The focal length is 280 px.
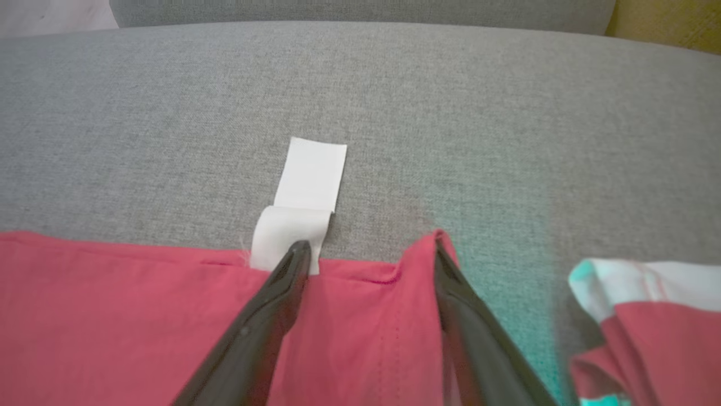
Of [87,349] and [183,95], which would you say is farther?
[183,95]

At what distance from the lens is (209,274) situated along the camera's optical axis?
10.0cm

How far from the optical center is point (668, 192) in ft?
0.360

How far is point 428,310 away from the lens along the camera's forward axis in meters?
0.086

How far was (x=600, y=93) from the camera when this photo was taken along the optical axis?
0.133 m

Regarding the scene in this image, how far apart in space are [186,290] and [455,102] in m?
0.138

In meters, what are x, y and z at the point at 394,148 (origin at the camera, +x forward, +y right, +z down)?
(0.120, 0.015, -0.034)

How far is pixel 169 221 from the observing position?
11.1 centimetres

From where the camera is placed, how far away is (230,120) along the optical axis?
5.15 inches

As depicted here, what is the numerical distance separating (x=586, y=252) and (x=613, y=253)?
1.0cm

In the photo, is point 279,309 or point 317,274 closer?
point 279,309

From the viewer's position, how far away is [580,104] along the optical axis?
12.9cm

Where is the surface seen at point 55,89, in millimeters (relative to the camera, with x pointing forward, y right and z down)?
(150, -177, -78)

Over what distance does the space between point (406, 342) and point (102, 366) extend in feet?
0.336

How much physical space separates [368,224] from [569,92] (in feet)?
0.399

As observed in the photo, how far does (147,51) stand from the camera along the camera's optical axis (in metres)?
0.161

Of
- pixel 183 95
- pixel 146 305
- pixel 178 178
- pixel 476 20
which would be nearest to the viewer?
pixel 146 305

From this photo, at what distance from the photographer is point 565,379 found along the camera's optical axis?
0.087 metres

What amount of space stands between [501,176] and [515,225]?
0.022 meters

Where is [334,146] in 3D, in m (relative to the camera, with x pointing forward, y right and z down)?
(0.122, -0.012, -0.034)

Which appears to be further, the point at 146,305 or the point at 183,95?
the point at 183,95

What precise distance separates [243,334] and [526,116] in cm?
14.3

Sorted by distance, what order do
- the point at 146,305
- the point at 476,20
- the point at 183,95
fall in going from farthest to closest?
the point at 476,20 → the point at 183,95 → the point at 146,305
